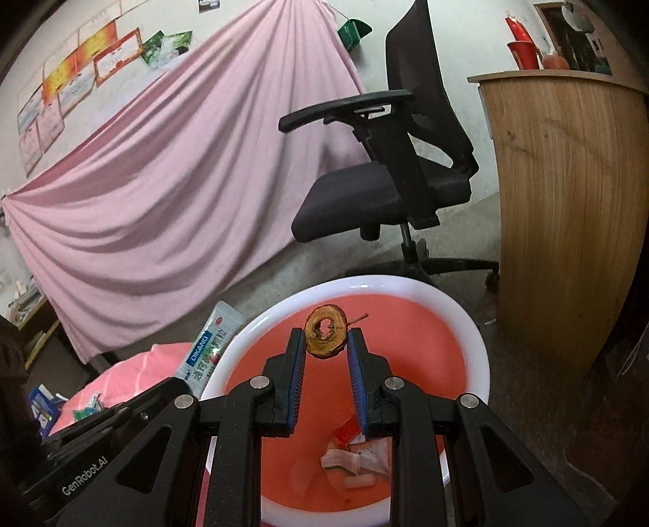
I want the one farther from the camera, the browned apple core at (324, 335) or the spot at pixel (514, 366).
the spot at pixel (514, 366)
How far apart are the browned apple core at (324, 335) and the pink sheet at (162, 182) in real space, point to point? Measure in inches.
38 in
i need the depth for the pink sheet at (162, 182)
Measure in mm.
770 mm
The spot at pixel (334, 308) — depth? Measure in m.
0.12 m
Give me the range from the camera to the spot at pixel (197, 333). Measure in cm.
113 cm
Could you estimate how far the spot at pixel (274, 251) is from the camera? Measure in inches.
40 in
